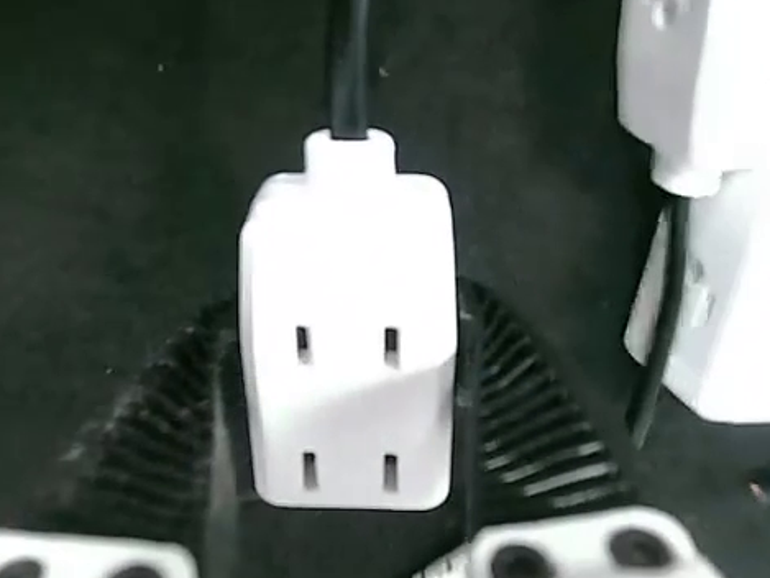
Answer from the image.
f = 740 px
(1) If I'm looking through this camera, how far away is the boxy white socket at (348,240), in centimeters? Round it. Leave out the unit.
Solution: 10
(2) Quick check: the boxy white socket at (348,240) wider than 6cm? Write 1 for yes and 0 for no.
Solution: 0
